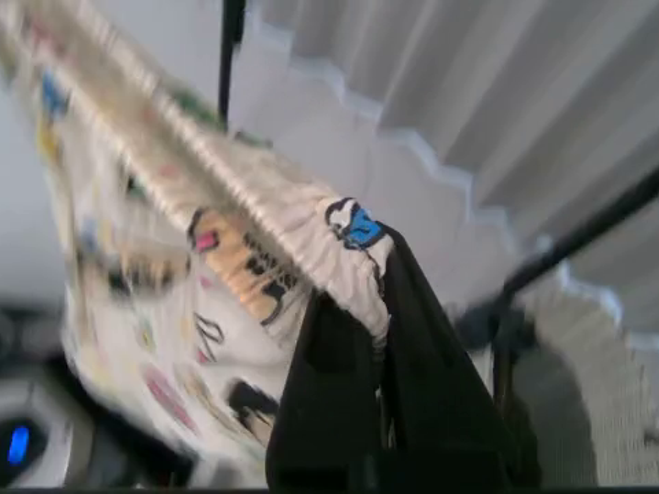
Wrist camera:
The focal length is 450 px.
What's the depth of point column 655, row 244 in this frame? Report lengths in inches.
Roughly 46.2 in.
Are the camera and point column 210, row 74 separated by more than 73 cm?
Yes.
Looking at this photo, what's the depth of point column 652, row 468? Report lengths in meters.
Its depth is about 0.675 m.
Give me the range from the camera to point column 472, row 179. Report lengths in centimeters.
Estimated at 147.1 cm.
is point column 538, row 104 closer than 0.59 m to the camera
No.
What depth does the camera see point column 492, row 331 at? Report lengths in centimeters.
63.5 cm from the camera.
